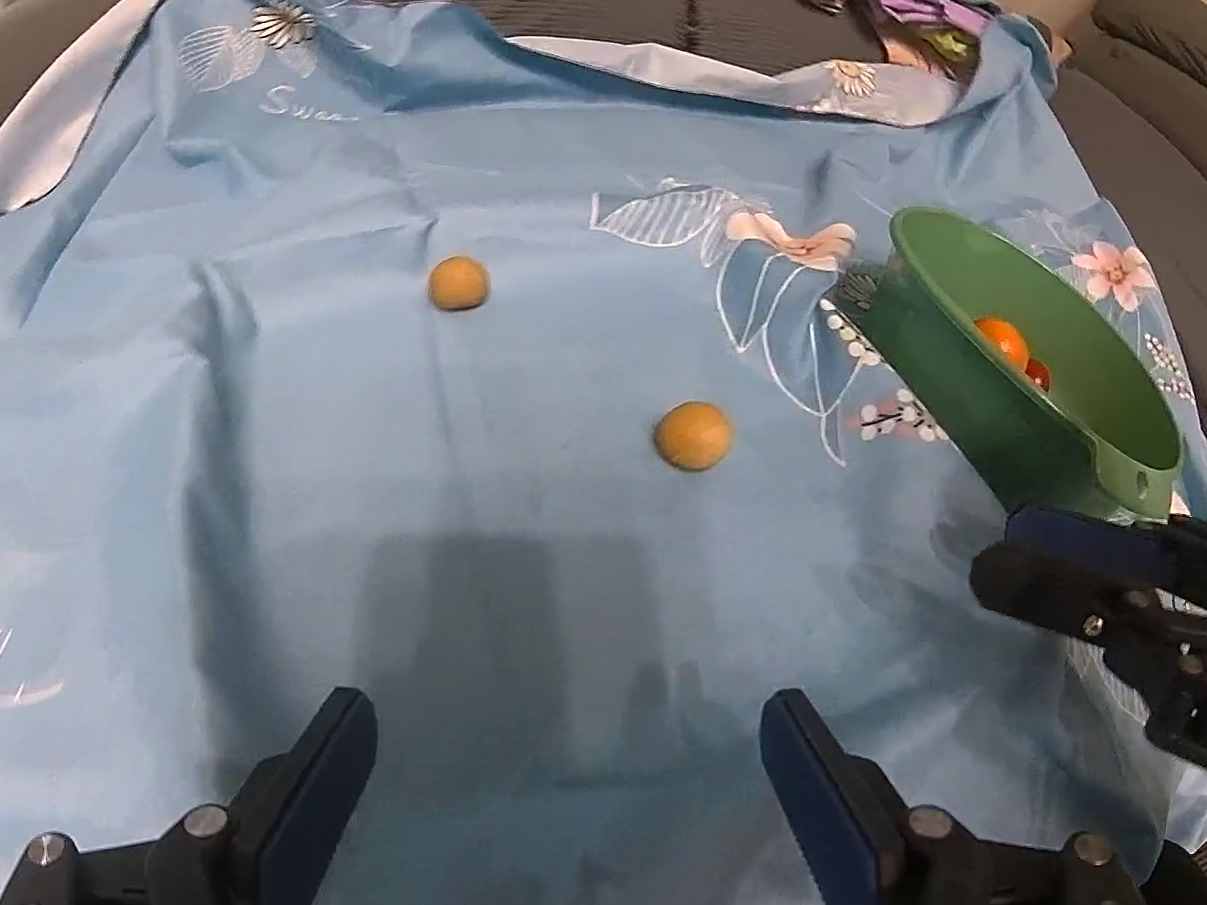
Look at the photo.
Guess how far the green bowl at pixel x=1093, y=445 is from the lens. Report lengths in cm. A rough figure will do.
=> 17 centimeters.
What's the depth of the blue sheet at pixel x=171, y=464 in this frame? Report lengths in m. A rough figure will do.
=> 0.16 meters.
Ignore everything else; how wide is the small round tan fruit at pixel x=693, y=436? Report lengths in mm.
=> 28 millimeters.
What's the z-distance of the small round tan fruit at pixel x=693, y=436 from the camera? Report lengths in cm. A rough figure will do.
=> 22 centimeters.
